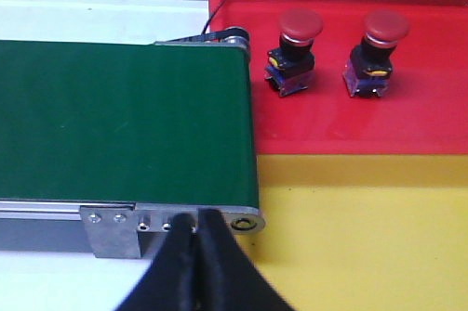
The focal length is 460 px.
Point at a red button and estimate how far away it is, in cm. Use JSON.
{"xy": [300, 24], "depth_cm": 38.0}
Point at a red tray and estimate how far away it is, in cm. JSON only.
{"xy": [434, 110], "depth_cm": 42.2}
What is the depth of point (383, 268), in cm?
32.4
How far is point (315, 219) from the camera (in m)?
0.348
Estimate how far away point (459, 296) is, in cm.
31.2
